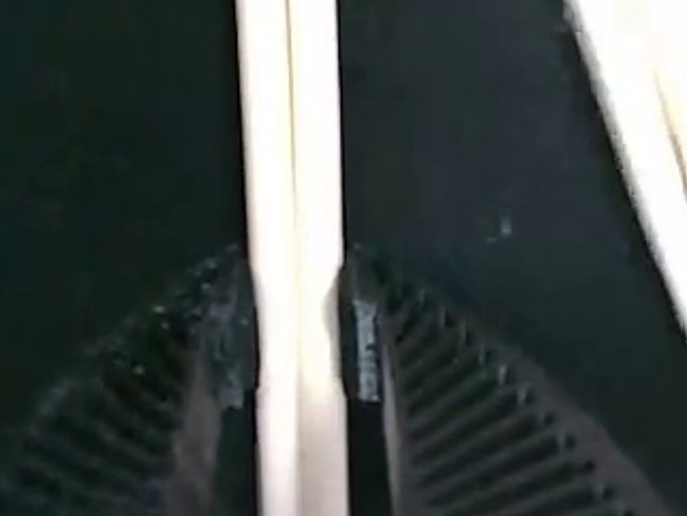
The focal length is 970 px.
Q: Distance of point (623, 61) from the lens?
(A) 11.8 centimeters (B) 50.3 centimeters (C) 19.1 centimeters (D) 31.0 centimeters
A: A
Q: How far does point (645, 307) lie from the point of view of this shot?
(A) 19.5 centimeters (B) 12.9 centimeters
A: B
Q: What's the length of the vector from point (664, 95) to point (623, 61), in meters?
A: 0.007 meters.
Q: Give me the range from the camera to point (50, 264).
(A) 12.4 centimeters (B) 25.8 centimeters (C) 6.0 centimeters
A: A
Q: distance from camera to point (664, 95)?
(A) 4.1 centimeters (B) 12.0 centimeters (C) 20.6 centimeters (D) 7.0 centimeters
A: B
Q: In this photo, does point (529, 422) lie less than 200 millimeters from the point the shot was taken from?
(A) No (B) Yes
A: B
